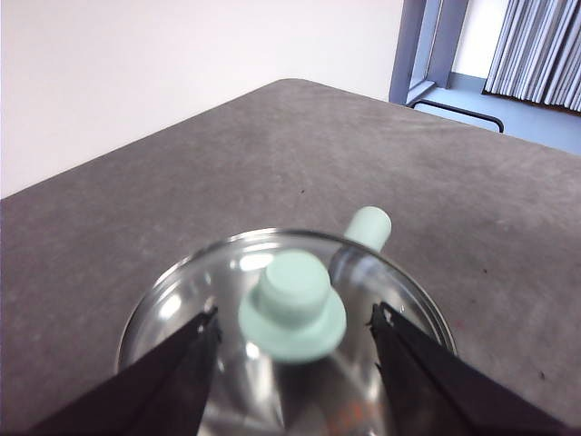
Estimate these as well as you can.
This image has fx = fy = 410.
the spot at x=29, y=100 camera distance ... 50 cm
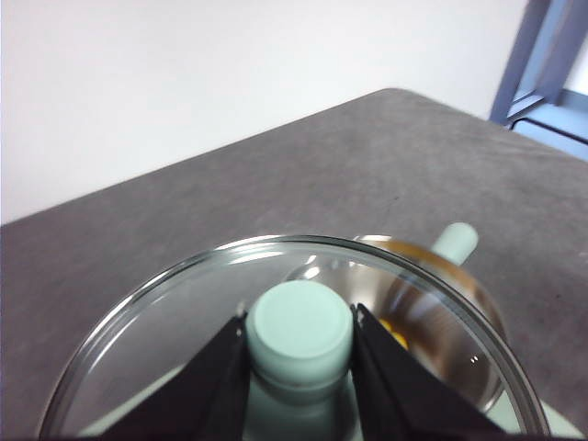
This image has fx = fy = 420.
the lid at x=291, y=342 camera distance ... 10 cm
